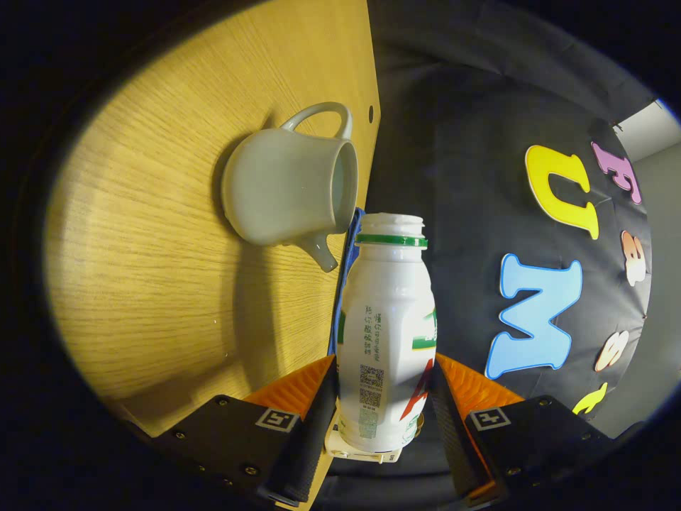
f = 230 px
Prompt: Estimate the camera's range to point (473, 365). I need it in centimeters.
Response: I'd estimate 40.6 centimeters.

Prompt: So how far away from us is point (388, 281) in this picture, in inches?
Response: Depth: 3.8 inches.

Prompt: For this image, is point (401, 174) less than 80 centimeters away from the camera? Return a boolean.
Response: True

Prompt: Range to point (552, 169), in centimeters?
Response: The depth is 39.7 centimeters.

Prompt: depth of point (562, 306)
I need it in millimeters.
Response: Somewhere near 346 millimeters.

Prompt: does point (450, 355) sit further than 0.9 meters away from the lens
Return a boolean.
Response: False

